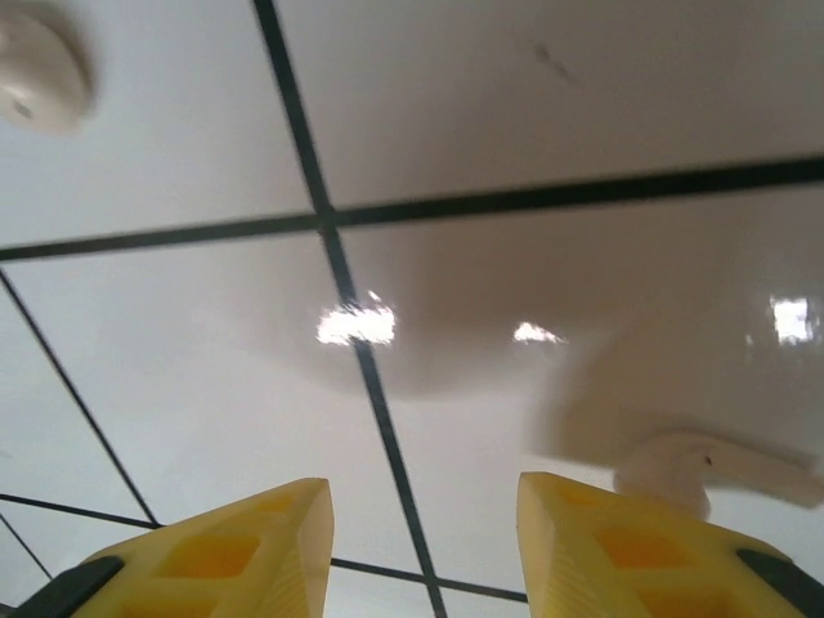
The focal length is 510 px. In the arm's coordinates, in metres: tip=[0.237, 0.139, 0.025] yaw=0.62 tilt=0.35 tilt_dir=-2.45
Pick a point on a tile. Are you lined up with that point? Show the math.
Tile: at (184, 142)
Spot straight below the gripper: (449, 442)
Offset right in the picture ≈ -0.049 m
Offset up in the picture ≈ 0.060 m
Picture right, in the arm's axes = (cos(yaw), sin(yaw)) = (cos(0.62), sin(0.62)) = (0.814, 0.581)
Picture up, in the arm's axes = (-sin(yaw), cos(yaw)) = (-0.581, 0.814)
Move = offset right * picture right + offset up * picture up = -0.049 * (0.814, 0.581) + 0.060 * (-0.581, 0.814) = (-0.075, 0.020) m
Goal = tip + move = (0.237, 0.139) + (-0.075, 0.020) = (0.162, 0.159) m
Length of the move = sqrt((-0.075)^2 + 0.020^2) = 0.078 m
Lined up (within 0.02 m)? 0.078 >= 0.02, so no
